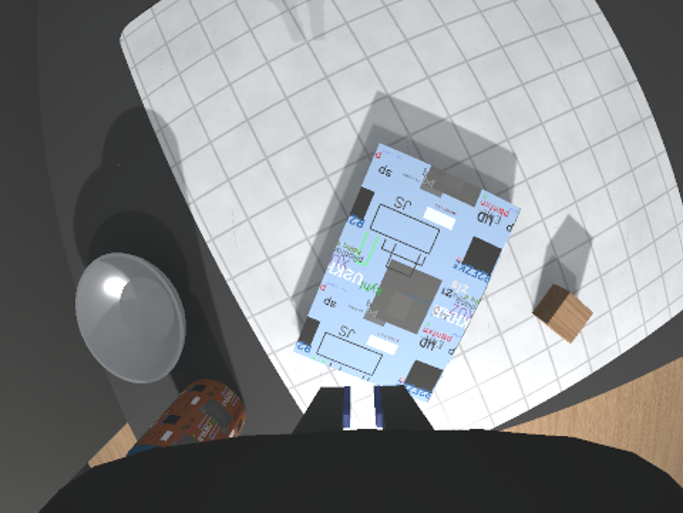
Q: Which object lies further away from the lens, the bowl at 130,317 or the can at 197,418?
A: The bowl
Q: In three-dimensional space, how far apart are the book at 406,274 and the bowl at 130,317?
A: 26.1 centimetres
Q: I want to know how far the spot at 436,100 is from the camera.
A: 29.5 centimetres
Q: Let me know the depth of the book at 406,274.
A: 29.5 centimetres
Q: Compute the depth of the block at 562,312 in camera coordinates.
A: 28.1 centimetres
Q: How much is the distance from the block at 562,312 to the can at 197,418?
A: 30.5 centimetres
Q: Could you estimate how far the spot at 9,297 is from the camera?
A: 40.2 centimetres
